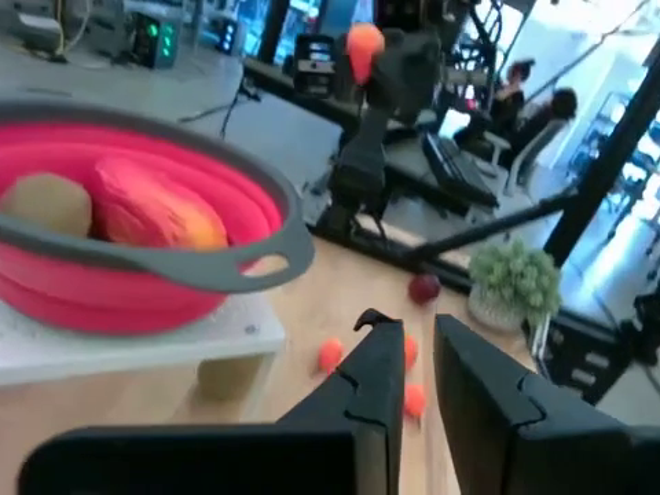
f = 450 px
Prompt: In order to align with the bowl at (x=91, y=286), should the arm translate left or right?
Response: Left

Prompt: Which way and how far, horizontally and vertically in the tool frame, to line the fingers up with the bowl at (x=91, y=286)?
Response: Left 143 mm, then down 31 mm

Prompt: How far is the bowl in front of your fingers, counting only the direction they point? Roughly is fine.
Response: 92 mm

